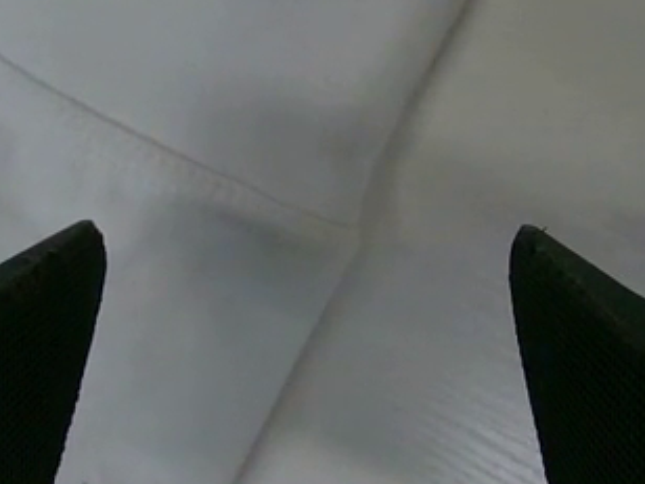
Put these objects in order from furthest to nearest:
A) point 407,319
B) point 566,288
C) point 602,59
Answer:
point 407,319
point 602,59
point 566,288

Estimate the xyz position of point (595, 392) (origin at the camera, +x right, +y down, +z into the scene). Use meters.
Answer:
(0.033, 0.018, 0.101)

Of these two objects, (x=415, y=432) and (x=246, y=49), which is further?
(x=415, y=432)

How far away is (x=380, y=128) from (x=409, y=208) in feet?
0.066

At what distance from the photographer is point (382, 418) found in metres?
0.209

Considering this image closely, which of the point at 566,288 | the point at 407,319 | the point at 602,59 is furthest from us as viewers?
the point at 407,319

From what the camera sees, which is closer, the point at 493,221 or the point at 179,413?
the point at 493,221

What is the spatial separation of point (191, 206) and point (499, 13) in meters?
0.084

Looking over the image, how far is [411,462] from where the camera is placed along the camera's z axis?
0.213 meters

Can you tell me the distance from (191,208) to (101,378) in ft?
0.170

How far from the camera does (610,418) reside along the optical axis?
3.79 inches

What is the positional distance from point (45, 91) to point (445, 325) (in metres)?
0.110

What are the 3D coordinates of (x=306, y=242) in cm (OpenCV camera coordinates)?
(-0.4, 0.0, 19.7)

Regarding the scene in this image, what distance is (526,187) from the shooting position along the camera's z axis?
18.8cm

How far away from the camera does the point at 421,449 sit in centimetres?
21.1

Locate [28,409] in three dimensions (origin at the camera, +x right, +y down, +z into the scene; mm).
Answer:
(-41, 23, 118)

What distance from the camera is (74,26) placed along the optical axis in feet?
0.615

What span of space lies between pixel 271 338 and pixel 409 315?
0.112 feet

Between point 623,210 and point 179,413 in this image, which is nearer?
point 623,210

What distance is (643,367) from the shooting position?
0.282ft

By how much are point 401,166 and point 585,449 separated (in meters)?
0.095

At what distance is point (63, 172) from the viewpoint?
198 mm

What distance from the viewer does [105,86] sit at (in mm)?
191
